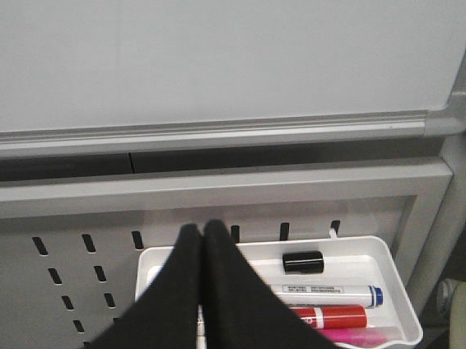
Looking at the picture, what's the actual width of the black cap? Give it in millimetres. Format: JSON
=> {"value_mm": 18}
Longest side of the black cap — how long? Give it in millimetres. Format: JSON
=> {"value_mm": 34}
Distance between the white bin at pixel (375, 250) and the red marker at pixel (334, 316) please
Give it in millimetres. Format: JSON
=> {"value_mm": 68}
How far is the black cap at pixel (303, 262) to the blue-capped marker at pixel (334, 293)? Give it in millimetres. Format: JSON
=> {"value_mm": 33}
